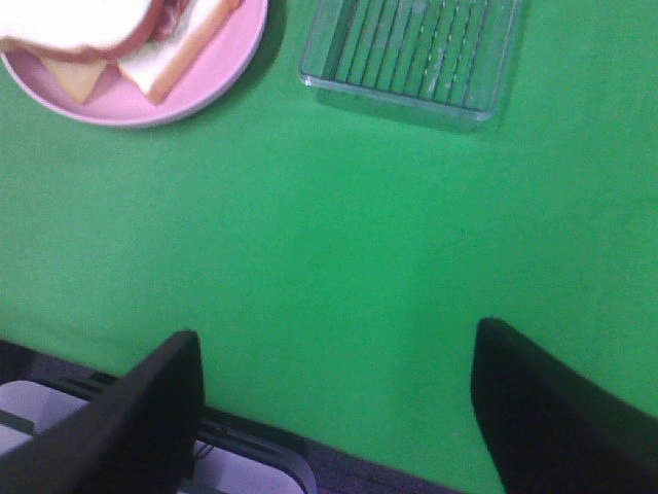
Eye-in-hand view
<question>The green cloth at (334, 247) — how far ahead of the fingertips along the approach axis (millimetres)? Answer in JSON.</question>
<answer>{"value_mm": 235}</answer>
